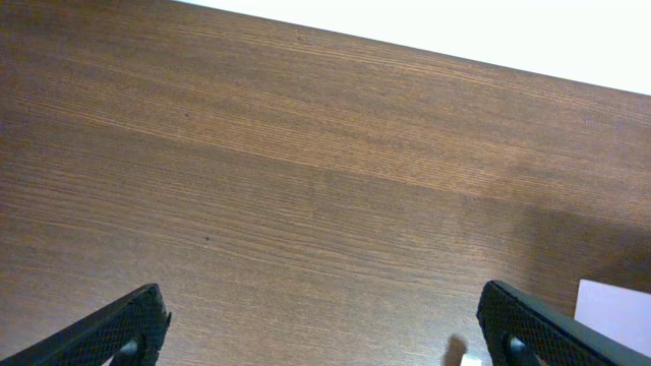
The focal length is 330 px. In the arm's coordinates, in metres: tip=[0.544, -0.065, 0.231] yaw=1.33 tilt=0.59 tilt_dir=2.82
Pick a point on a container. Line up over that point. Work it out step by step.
Container: pixel (613, 301)
Spot straight below the gripper: (312, 249)
Error right in the image ≈ 0.276 m
Error up in the image ≈ -0.042 m
Image right, in the arm's axes = (cos(yaw), sin(yaw)) = (cos(1.33), sin(1.33)) = (0.238, 0.971)
Image up, in the arm's axes = (-sin(yaw), cos(yaw)) = (-0.971, 0.238)
Move = error right × image right + error up × image up = 0.276 × (0.238, 0.971) + (-0.042) × (-0.971, 0.238) = (0.106, 0.258) m
New position = tip + move = (0.544, -0.065) + (0.106, 0.258) = (0.650, 0.193) m
Length of the move = √(0.106² + 0.258²) = 0.279 m
Lined up to begin with (within 0.02 m)? 0.279 ≥ 0.02, so no
